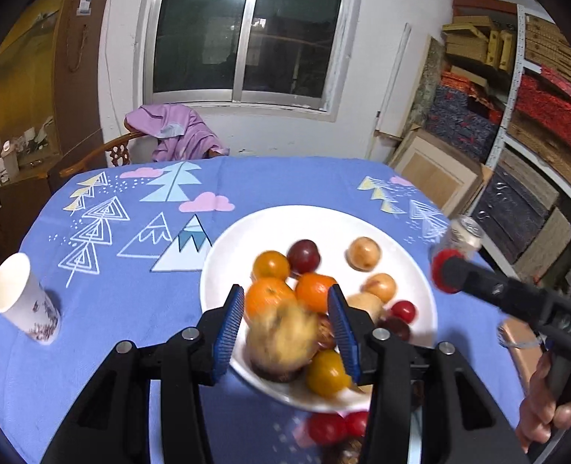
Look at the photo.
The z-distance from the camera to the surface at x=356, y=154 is 142 centimeters.
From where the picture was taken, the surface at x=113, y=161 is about 75 centimeters away.
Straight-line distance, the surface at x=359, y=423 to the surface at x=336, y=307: 12 centimeters.
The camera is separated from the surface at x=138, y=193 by 34 centimeters.
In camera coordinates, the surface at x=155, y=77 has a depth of 93 centimeters.
